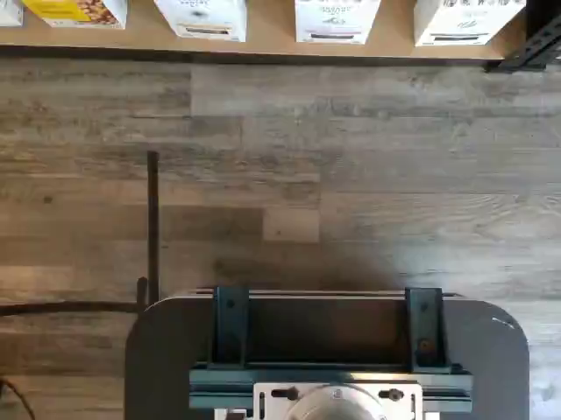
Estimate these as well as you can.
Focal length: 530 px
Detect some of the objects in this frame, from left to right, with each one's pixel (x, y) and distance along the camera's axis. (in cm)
- wooden shelf: [271, 23], 92.6 cm
- white box: [321, 21], 81.4 cm
- white box: [436, 22], 80.7 cm

